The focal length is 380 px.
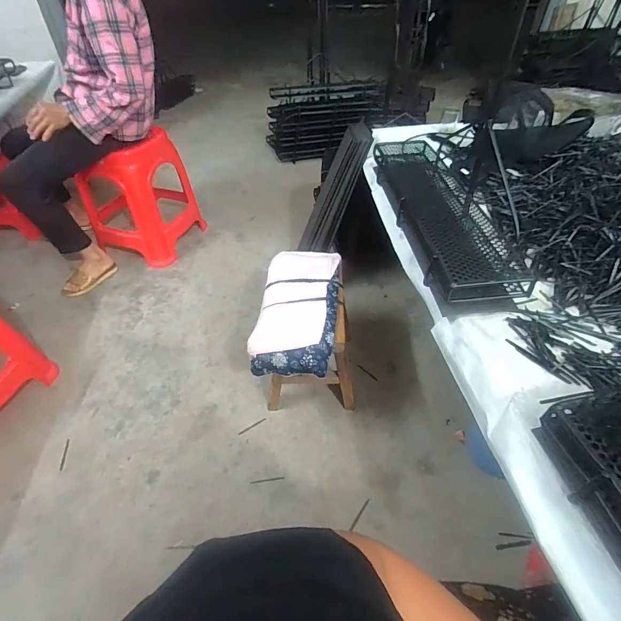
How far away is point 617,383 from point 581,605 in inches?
12.41

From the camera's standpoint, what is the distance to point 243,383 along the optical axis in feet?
3.909

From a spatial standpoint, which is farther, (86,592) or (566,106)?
(566,106)

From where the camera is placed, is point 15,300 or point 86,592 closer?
point 86,592

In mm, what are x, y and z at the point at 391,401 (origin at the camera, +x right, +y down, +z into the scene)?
(244, 275, 1136)

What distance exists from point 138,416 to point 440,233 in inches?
37.60

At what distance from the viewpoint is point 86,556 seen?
0.853 metres

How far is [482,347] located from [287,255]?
0.619 metres

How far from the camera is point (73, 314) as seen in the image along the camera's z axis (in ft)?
4.454

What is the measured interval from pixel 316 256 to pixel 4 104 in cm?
127.9

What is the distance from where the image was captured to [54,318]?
1338 mm

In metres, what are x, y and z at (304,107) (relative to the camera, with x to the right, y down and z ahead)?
(-0.030, -1.094, 2.030)

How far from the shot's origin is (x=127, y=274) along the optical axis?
1.518 meters

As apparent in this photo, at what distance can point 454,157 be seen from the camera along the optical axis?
1.062 meters

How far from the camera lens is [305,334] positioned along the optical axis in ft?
2.939

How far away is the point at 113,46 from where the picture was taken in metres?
1.054

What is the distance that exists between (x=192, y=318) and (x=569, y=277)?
115.2 centimetres

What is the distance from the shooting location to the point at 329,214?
4.175 ft

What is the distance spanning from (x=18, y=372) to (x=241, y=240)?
938mm

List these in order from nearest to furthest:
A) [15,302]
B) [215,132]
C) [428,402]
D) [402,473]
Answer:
1. [402,473]
2. [428,402]
3. [15,302]
4. [215,132]

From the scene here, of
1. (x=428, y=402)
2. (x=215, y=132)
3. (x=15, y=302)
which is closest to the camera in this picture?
(x=428, y=402)

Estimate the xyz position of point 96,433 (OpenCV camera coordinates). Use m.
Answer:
(-0.601, 0.345, 1.060)

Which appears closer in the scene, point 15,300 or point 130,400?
point 130,400
